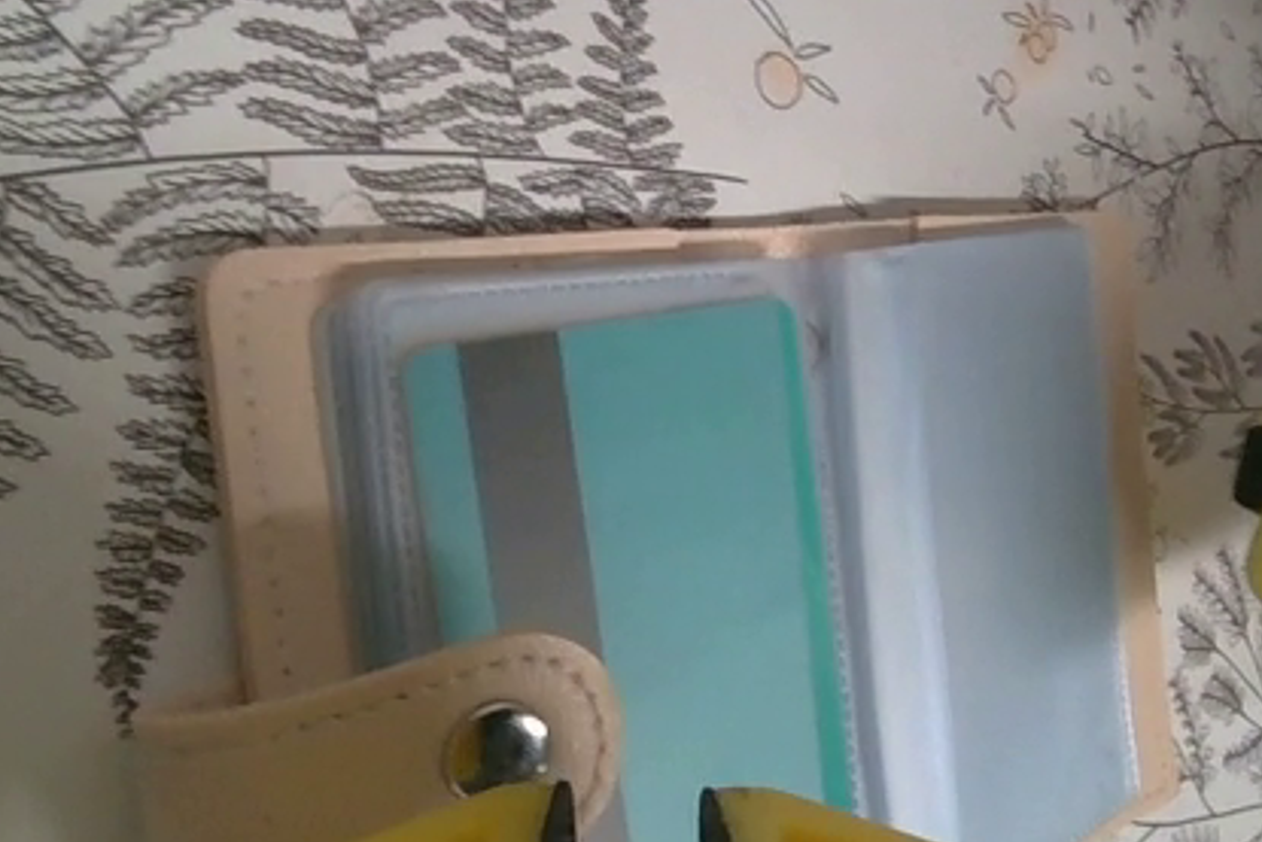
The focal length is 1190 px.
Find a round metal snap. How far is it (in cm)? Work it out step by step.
Position in the image: (497, 746)
Opposite edges: (444, 758), (547, 734)
Size in pixels = sqrt((547 - 444)^2 + (758 - 734)^2) = 106 px
Real size: about 1.1 cm
Depth = focal length * real size / size in pixels = 1190 * 1.1 / 106 = 12.3 cm
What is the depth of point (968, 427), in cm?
17.6
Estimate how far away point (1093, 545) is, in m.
0.199
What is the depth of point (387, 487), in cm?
11.9
